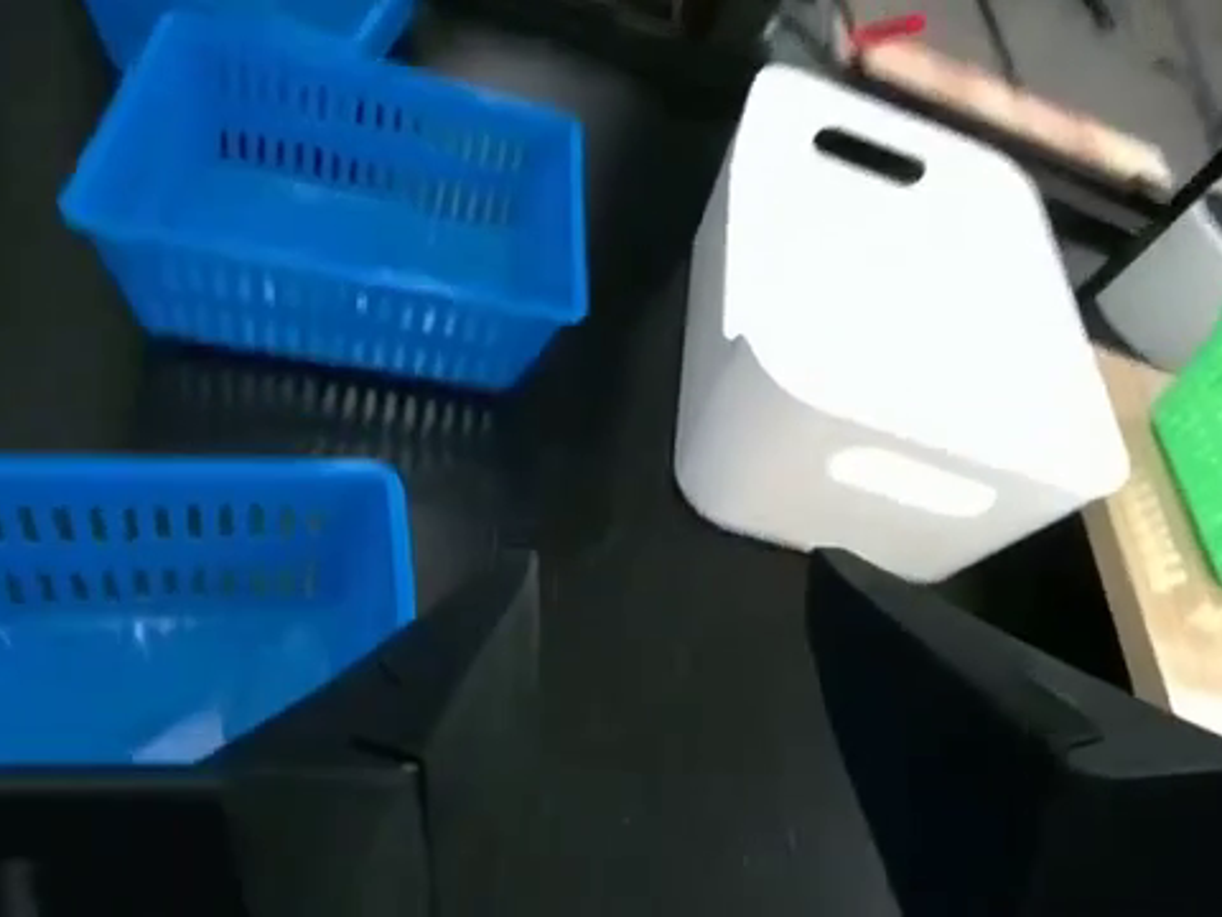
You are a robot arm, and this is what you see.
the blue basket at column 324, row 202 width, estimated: 5.9 inches
